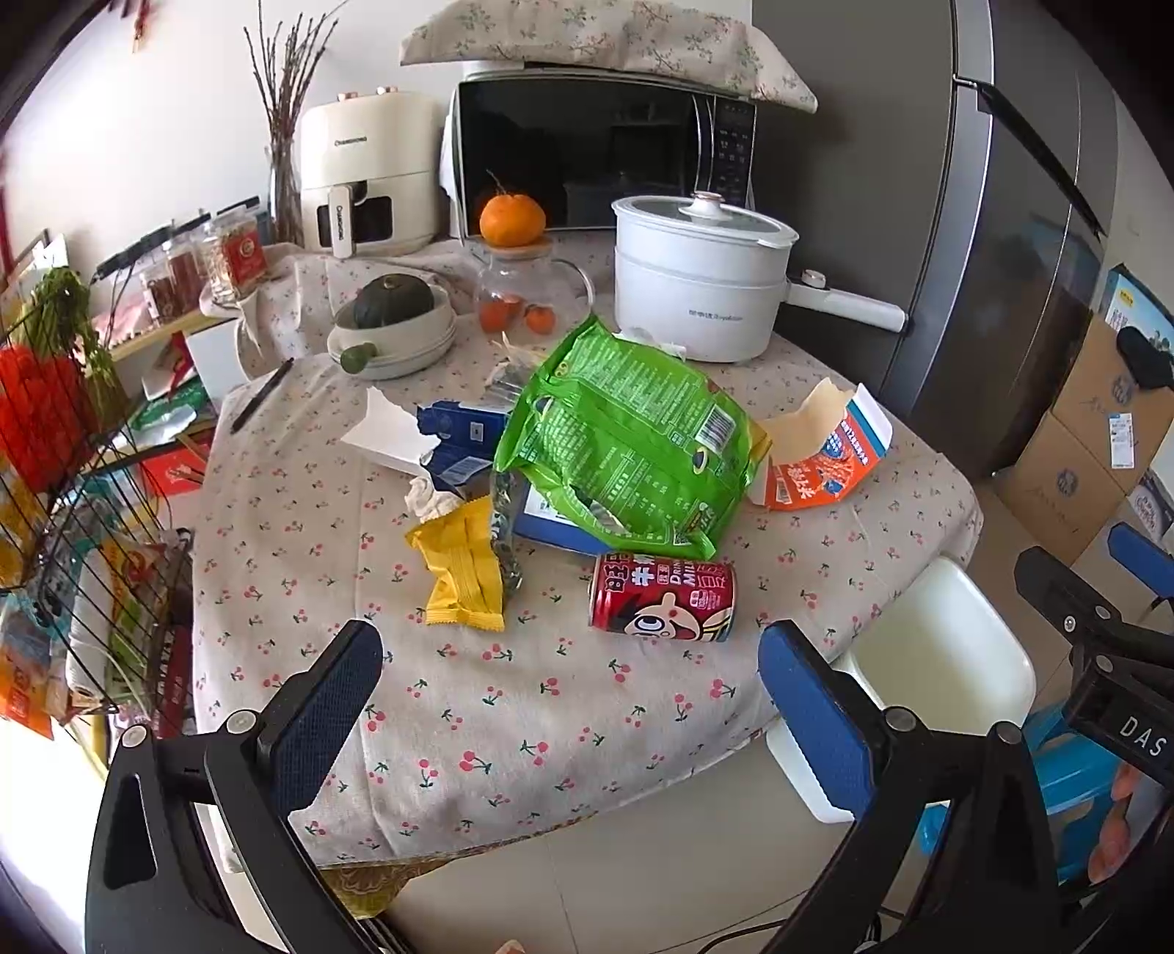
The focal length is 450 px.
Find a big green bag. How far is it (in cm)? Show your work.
Location: (624, 440)
Opposite edges: (531, 378), (734, 511)
Size in pixels = √((734 - 531)² + (511 - 378)²) = 243 px
Physical size ≈ 17.2 cm
Depth = focal length × physical size / size in pixels = 450 × 17.2 / 243 = 31.9 cm
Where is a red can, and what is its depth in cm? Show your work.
Location: (663, 598)
Opposite edges: (658, 638), (666, 558)
Size in pixels = √((666 - 658)² + (638 - 558)²) = 80 px
Physical size ≈ 4.9 cm
Depth = focal length × physical size / size in pixels = 450 × 4.9 / 80 = 27.6 cm
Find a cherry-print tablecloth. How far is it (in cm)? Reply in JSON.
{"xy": [513, 705], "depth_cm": 24.2}
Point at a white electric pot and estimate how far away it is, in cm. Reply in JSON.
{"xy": [702, 278], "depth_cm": 44.0}
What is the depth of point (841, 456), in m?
0.35
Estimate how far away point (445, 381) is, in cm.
50.1
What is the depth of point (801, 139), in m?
0.55
